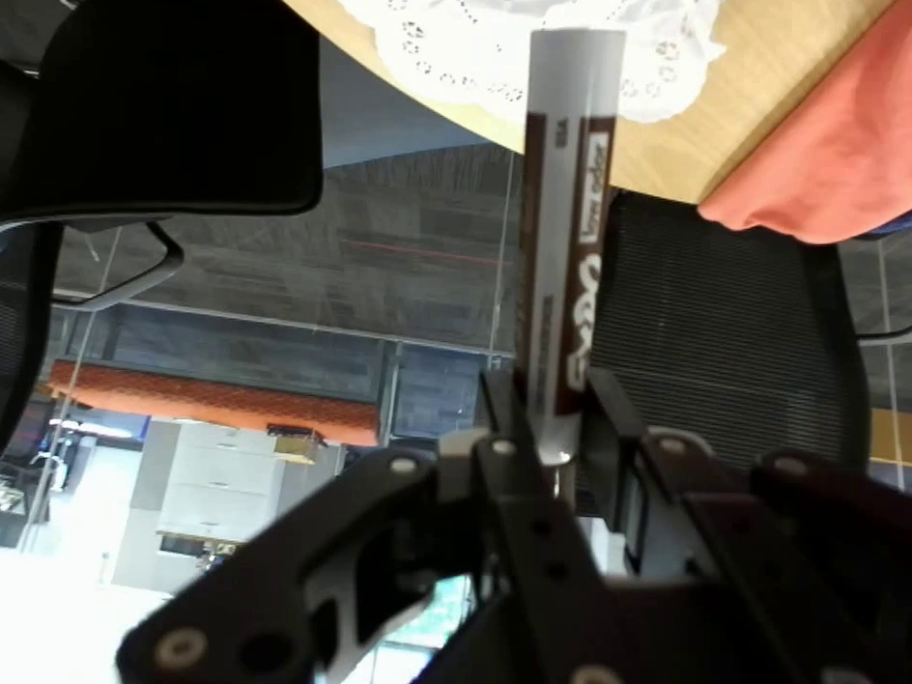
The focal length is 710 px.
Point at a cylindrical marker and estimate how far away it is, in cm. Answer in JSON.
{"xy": [575, 54], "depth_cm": 13.2}
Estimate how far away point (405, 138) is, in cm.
104.5
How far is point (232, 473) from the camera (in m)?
4.82
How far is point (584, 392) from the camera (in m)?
0.15
